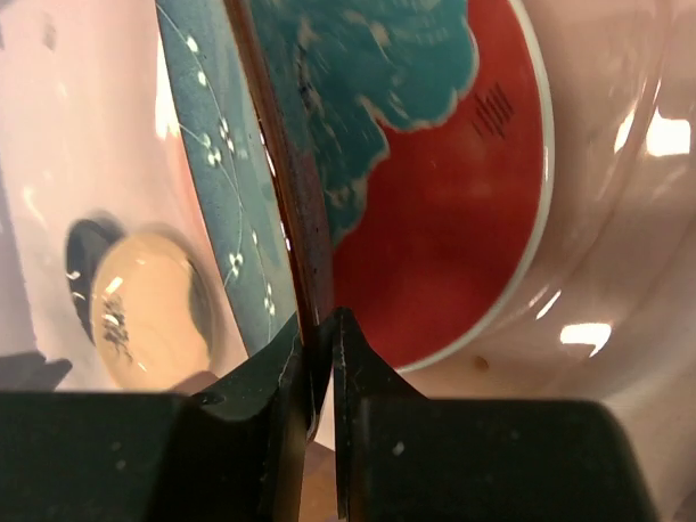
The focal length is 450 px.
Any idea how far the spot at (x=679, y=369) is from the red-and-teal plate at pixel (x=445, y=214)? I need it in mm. 107
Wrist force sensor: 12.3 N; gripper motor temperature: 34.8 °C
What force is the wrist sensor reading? 12.3 N
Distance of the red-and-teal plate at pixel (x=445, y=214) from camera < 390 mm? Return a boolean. true
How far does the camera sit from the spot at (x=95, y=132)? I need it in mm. 429
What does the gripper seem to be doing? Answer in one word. Grasping
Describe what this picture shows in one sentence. A dark gripper holds a thin, brown-edged item with a blue-grey patterned face over a red and teal plate, with a shiny pale surface around it and a small peach-coloured oval item to the left.
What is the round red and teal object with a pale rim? A plate
